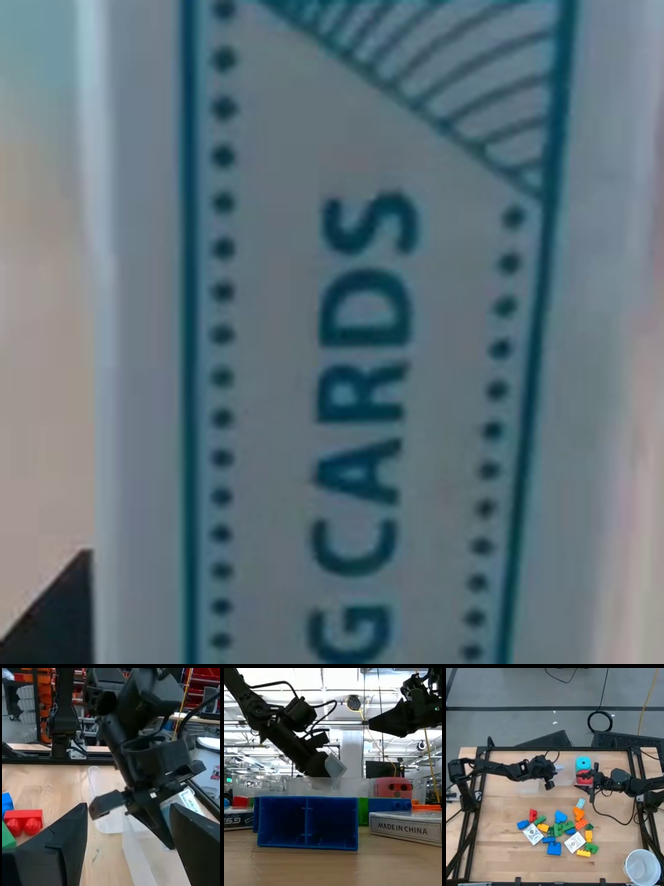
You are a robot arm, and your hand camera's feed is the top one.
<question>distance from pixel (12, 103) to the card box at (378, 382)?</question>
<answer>17.4 cm</answer>
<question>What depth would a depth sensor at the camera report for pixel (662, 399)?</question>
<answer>19.9 cm</answer>
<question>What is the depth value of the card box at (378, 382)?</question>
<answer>5.8 cm</answer>
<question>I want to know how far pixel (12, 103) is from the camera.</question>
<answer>21.3 cm</answer>
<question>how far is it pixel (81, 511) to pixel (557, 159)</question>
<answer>14.5 cm</answer>
